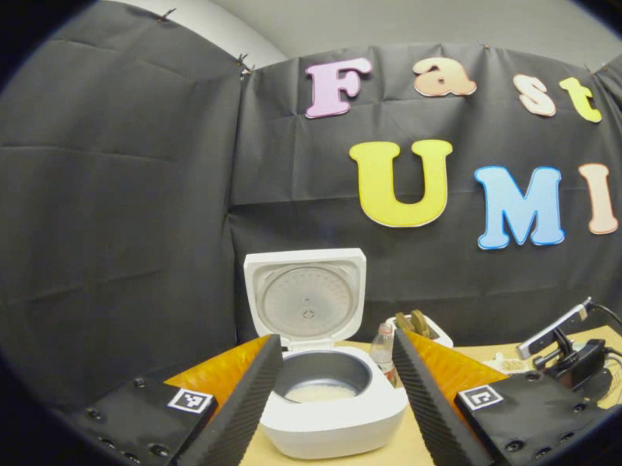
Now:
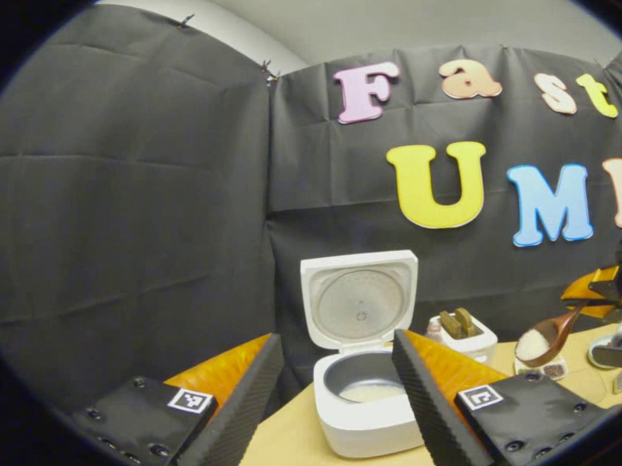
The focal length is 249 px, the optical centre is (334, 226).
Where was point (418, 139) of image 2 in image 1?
[383, 136]
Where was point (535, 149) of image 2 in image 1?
[506, 151]
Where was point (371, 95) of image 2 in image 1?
[340, 91]
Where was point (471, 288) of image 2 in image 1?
[431, 290]
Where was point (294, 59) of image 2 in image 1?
[274, 53]
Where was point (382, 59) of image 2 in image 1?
[357, 54]
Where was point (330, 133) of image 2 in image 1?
[296, 127]
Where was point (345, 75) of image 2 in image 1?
[317, 70]
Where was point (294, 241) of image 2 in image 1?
[255, 236]
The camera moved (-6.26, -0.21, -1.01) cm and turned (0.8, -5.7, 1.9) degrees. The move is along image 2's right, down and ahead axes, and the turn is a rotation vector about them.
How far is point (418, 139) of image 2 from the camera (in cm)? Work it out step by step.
Same point in image 1: (383, 136)
Lens distortion: too large to triangulate
Estimated depth ≈ 85.7 cm
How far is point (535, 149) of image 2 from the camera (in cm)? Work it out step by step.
Same point in image 1: (506, 151)
Lens distortion: too large to triangulate
Estimated depth ≈ 66.5 cm
